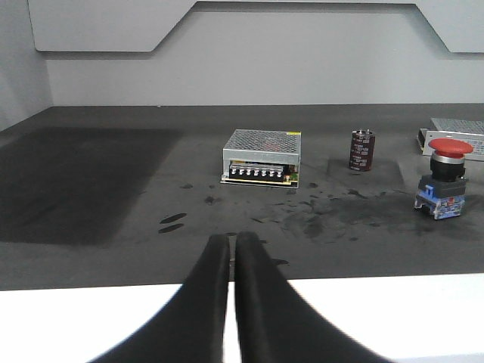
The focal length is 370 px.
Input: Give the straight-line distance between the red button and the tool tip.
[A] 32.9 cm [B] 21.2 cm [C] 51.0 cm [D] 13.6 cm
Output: [A] 32.9 cm
